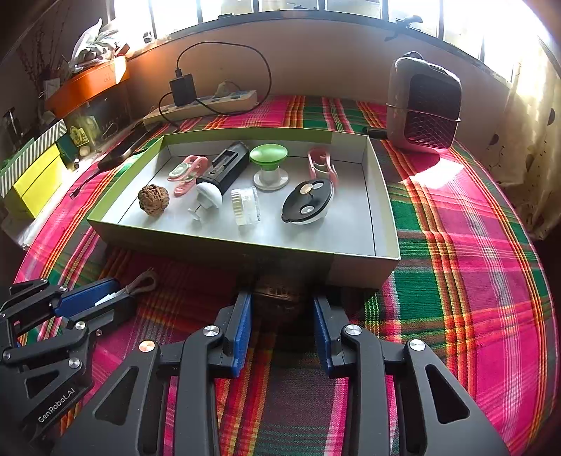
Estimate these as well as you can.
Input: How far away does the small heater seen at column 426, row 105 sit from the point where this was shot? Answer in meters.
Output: 0.183
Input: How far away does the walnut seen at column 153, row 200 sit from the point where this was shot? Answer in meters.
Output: 0.160
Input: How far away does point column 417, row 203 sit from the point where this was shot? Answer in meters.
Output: 0.176
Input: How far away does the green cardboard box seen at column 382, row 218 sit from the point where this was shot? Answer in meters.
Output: 0.138
